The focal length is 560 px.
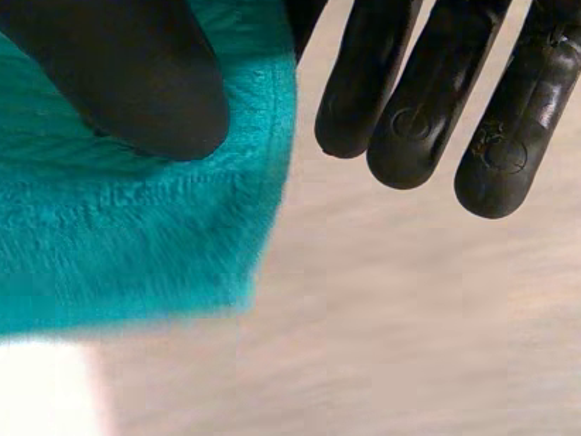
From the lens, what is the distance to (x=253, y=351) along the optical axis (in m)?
0.639

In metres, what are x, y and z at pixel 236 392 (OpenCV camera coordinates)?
(-0.061, 0.201, 0.654)

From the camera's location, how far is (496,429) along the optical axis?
1.966 feet

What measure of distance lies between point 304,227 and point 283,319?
10.8cm

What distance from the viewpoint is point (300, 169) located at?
587mm

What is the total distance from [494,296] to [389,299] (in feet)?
0.357

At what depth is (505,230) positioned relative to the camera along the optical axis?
1.828 feet

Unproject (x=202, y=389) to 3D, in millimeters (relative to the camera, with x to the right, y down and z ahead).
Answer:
(-101, 200, 662)

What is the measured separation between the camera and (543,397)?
58.3 cm

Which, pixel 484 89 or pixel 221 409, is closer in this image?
pixel 484 89

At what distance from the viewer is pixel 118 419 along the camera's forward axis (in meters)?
0.568

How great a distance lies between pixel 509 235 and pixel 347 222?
167mm

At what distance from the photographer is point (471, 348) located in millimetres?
588

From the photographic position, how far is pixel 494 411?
1.955 feet

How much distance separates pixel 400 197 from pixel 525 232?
0.429ft

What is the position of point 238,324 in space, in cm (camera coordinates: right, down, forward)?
(-5.8, 12.0, 63.7)

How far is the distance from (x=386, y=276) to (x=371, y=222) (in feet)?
0.198

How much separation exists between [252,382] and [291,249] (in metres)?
0.166

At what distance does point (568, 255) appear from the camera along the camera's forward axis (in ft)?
1.803
